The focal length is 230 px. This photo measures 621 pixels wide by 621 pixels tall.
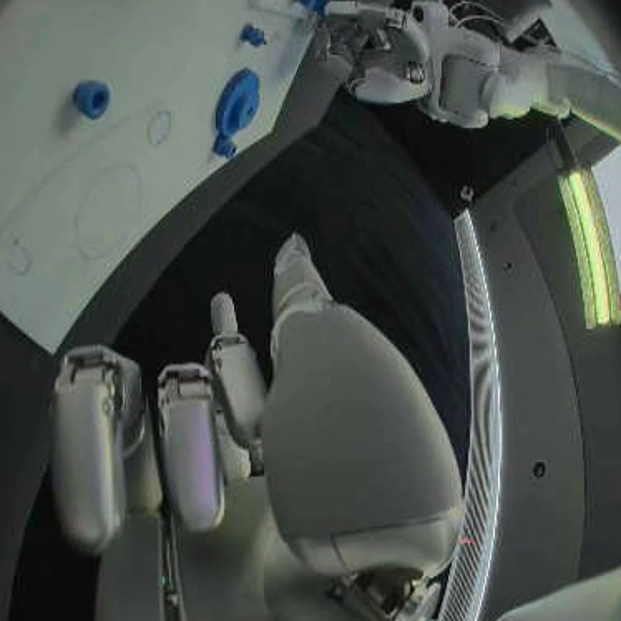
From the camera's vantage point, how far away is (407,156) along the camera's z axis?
2238mm

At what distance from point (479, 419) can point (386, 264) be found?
92.7 centimetres

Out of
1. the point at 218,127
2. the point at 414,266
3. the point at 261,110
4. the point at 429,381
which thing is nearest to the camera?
the point at 218,127

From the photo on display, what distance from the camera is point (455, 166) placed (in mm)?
2214

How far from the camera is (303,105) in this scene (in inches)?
16.23

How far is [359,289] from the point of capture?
0.93 metres

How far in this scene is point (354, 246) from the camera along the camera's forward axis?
1021 mm

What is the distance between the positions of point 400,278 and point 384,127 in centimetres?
196.7

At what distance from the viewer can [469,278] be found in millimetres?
1743

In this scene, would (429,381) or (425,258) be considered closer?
(429,381)

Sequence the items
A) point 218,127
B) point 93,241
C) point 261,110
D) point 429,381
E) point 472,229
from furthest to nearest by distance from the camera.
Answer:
point 472,229
point 429,381
point 261,110
point 218,127
point 93,241

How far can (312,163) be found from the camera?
111.4 centimetres

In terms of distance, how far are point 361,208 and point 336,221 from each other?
0.26 meters

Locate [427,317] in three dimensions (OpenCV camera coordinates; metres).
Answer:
(0.652, 0.020, 1.160)

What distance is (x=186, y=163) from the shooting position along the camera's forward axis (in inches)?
7.34

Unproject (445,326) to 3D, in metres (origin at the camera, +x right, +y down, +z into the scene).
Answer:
(0.844, 0.059, 1.259)

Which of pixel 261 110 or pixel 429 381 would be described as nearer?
pixel 261 110

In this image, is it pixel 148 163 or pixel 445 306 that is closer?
pixel 148 163

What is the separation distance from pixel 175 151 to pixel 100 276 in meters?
0.11

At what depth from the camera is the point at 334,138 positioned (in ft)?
4.58

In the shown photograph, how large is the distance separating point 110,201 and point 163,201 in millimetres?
77

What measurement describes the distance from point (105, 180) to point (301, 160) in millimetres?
1123

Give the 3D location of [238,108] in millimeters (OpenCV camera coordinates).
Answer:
(-66, -163, 184)
